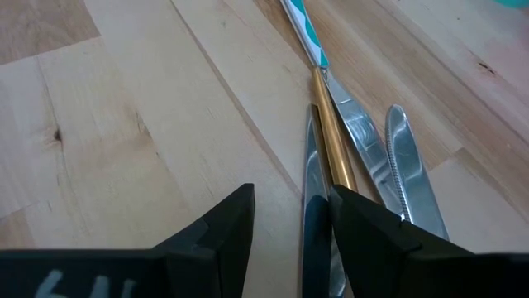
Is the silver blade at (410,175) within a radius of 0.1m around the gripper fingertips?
yes
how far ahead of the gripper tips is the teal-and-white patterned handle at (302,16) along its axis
about 0.074m
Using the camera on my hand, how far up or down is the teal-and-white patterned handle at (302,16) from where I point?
up by 0.074m
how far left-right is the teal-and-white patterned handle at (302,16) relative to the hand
right by 0.009m
